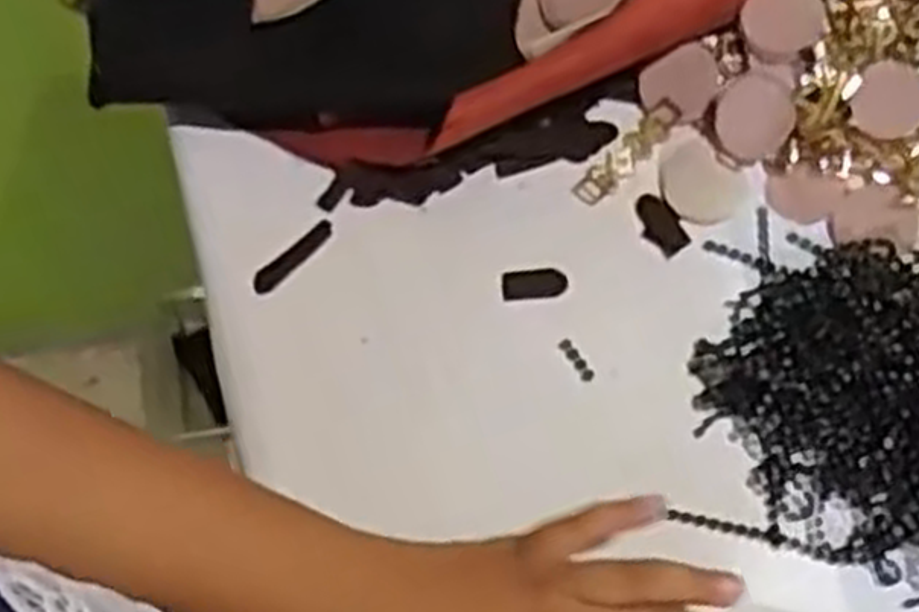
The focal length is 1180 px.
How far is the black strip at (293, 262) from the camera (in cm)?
50.8
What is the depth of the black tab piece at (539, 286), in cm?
50.8
